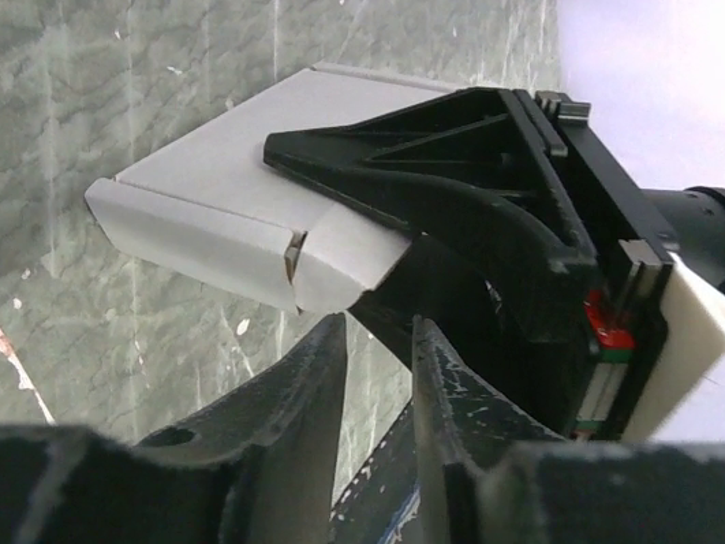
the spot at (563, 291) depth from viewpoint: 11.5 cm
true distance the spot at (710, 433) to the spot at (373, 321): 11.6 cm
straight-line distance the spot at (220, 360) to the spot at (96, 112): 11.0 cm
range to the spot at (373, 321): 19.0 cm
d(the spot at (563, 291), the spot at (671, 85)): 63.4 cm
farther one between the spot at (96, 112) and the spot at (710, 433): the spot at (96, 112)
